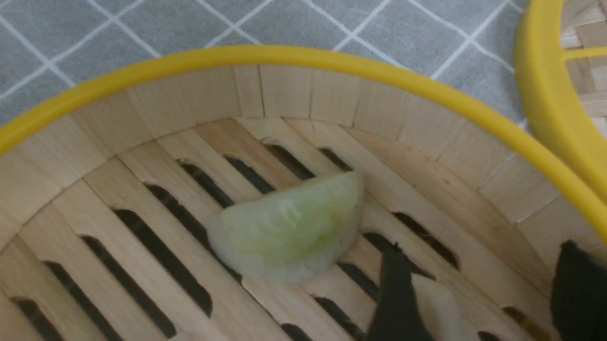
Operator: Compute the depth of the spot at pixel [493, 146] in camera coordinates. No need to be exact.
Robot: ~14 centimetres
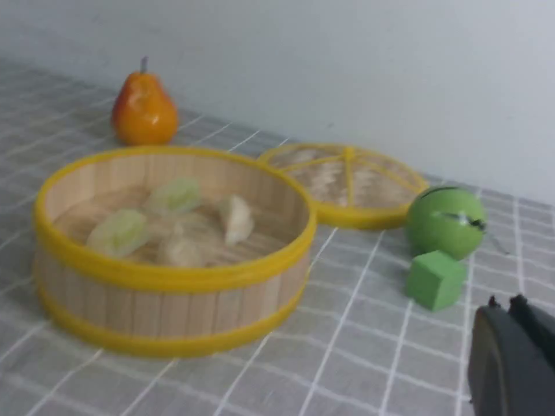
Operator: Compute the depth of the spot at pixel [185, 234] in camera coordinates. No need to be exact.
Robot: ~44 centimetres
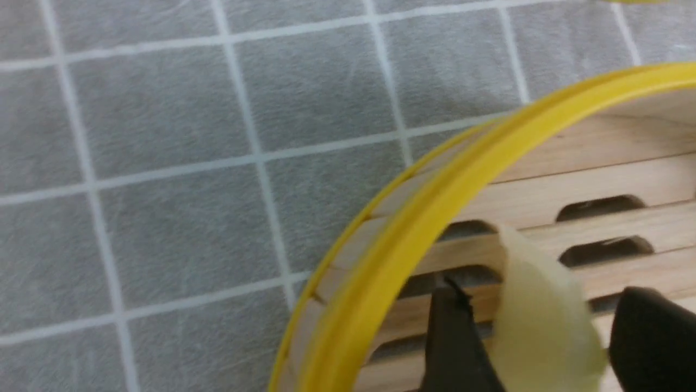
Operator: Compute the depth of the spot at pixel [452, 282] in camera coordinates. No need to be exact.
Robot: ~13 centimetres
